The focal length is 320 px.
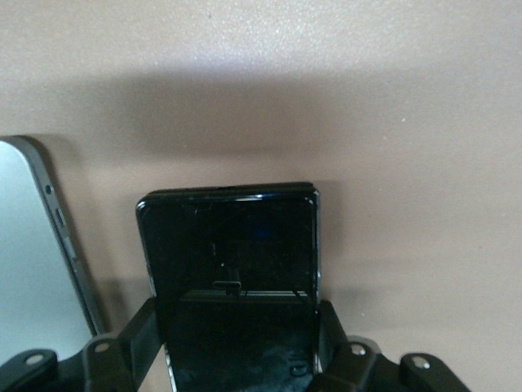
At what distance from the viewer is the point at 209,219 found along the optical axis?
124mm

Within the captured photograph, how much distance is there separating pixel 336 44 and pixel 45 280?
0.15 metres

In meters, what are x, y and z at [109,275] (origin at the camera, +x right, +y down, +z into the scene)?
(-0.069, 0.035, 0.140)

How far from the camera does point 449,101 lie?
11.3 cm

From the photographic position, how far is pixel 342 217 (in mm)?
130

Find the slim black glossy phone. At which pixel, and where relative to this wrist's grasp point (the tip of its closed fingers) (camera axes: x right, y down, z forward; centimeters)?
[229,245], offset (-0.3, -4.0, -3.6)

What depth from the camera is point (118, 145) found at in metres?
0.12

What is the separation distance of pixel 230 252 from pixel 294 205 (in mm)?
32

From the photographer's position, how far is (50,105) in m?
0.12

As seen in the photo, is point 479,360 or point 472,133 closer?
point 472,133

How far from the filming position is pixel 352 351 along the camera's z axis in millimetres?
108

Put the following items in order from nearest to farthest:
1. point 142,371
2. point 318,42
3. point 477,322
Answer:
point 318,42
point 142,371
point 477,322

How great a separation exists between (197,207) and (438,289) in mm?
114

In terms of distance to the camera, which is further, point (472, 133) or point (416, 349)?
point (416, 349)

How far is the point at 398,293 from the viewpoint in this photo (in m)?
0.14

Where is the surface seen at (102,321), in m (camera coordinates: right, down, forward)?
(-0.076, 0.059, 0.148)

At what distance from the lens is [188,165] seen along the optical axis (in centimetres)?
12.2

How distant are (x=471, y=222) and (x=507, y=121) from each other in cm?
4.2
